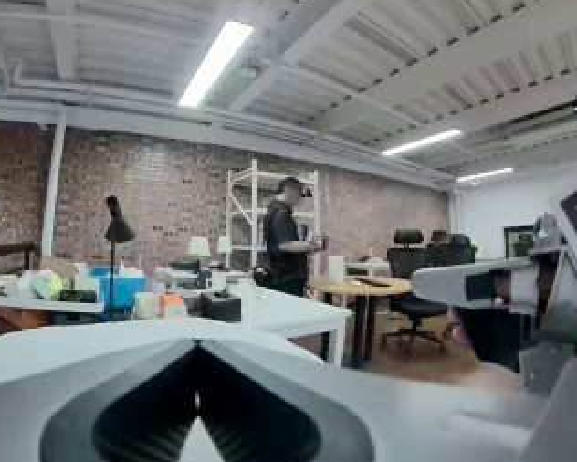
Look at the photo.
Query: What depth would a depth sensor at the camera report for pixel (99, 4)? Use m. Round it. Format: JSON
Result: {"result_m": 1.4}
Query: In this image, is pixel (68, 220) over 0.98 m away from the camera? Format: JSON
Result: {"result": true}
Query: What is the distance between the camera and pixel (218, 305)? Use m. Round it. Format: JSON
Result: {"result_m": 1.0}
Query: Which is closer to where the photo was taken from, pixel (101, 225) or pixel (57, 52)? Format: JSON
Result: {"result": "pixel (57, 52)"}
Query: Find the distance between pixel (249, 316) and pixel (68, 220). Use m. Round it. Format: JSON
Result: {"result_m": 2.4}
